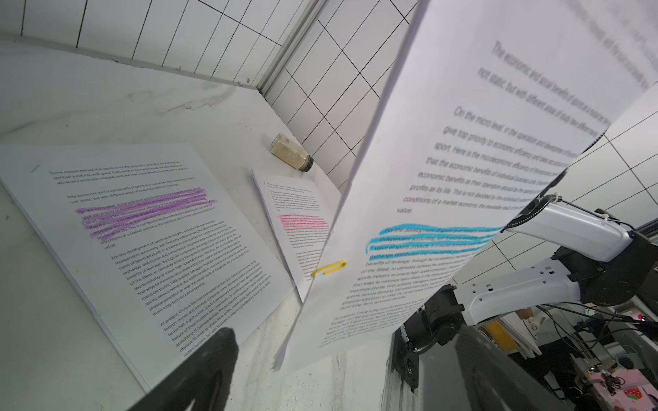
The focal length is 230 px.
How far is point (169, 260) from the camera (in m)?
0.278
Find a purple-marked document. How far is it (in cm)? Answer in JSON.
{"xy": [142, 231], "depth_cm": 27.5}
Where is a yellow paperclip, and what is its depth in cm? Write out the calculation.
Location: (329, 268)
Opposite edges: (310, 276), (347, 263)
Span in the image = √((347 - 310)² + (276 - 263)²) = 39 px
True span ≈ 2.1 cm
Depth = focal length · true span / span in the image = 230 · 2.1 / 39 = 12.4 cm
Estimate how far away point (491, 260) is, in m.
0.722
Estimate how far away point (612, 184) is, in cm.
57.1
